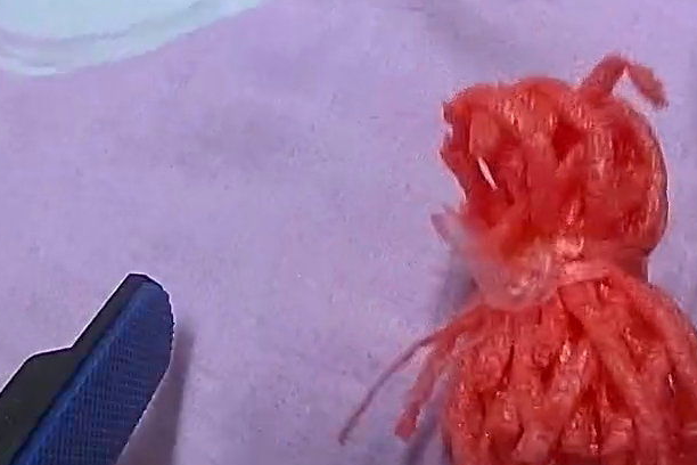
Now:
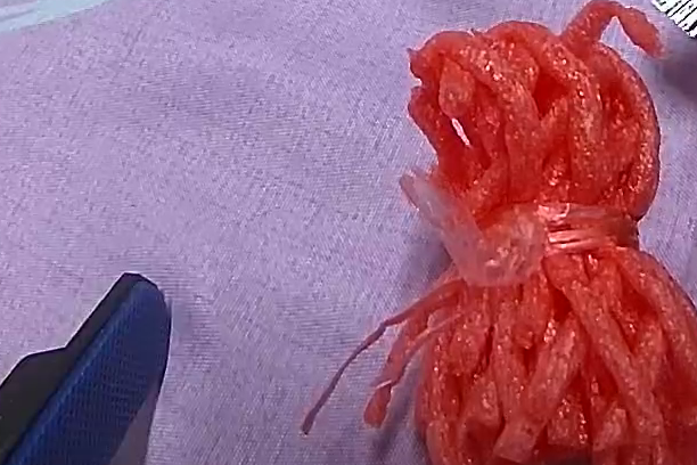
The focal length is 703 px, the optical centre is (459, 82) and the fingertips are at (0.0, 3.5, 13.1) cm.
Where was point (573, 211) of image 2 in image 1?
[587, 245]
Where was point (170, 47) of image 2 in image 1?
[214, 92]
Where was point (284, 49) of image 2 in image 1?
[322, 97]
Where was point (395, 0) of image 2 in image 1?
[427, 52]
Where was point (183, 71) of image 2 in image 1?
[228, 115]
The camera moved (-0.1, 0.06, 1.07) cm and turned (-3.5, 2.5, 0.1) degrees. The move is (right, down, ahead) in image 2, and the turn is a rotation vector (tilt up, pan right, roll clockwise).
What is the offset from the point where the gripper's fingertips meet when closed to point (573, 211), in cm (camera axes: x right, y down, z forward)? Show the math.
In image 1: (587, 245)
Lens distortion: small
Without the rotation = (587, 245) rotated by (3.5, -2.5, -0.1) degrees = (554, 199)
Disparity in x = 554 − 573 = -19 px
Pixels from centre = 554 − 459 = 95 px
Depth = (focal length × move right − pixels from centre × move ahead) / disparity = (703 × (-0.1) − 95 × 1.07) / (-19) = (-70.3 − 101.65) / (-19) = -171.95 / (-19) = 9.0 cm
Right of the camera = (x − centre x) × depth / focal length = (573 − 459) × 9.0 / 703 = 1.5 cm
Down from the camera = (y − centre y) × depth / focal length = (211 − 82) × 9.0 / 703 = 1.7 cm
From the fingertips = (right, down, depth) − fingertips = (1.5, 1.7, 9.0) − (0.0, 3.5, 13.1) = (1.5, -1.8, -4.1) cm
Between the fingers? no
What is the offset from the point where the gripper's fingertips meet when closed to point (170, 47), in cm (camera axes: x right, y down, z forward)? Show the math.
In image 1: (214, 92)
Lens distortion: too large to triangulate
Depth ≈ 13.9 cm
Right of the camera ≈ -6.1 cm
Down from the camera ≈ -0.7 cm
From the fingertips = (right, down, depth) − fingertips = (-6.1, -0.7, 13.9) − (0.0, 3.5, 13.1) = (-6.1, -4.2, 0.8) cm
Between the fingers? no
